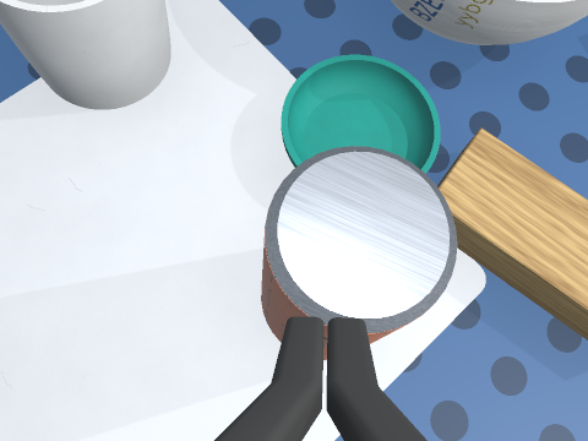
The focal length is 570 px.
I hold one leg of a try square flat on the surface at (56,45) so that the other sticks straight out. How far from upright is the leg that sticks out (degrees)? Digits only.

89

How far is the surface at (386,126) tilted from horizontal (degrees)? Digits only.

0

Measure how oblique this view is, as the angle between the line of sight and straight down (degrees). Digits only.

18

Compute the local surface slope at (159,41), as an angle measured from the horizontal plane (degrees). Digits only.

87

